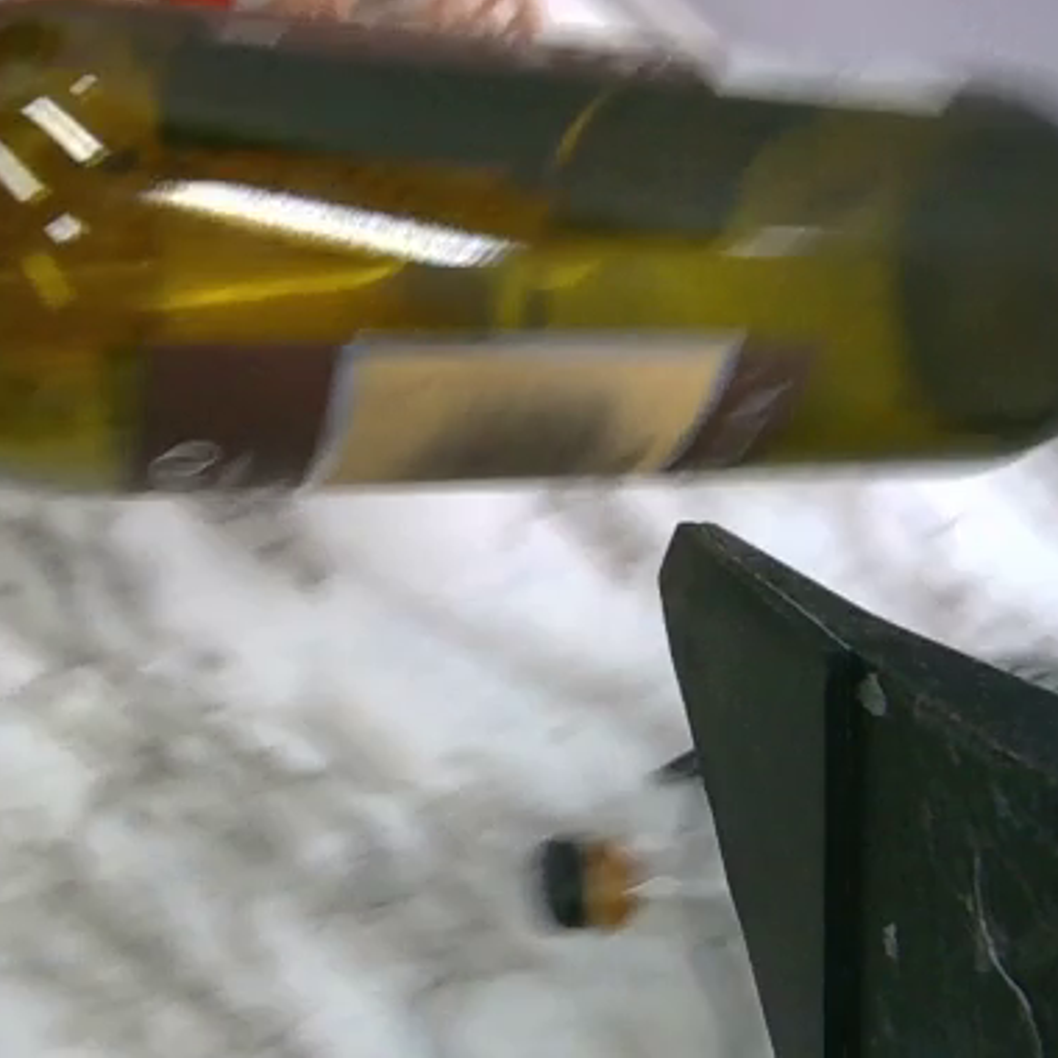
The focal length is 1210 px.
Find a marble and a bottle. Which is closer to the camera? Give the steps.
Marble: at (302, 694), depth ≈ 43.4 cm
Bottle: at (212, 249), depth ≈ 15.9 cm
Compare the depths: 15.9 < 43.4
Closer to the camera: bottle
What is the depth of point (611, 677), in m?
0.46
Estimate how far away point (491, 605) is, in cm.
46.6
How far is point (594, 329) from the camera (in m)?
0.18
